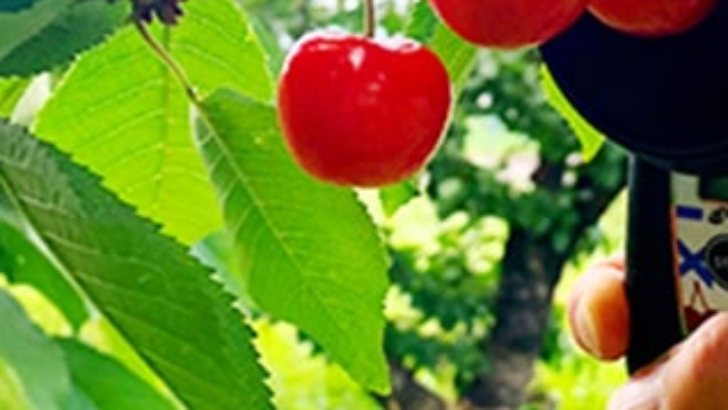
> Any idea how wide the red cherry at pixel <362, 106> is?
1.0 in
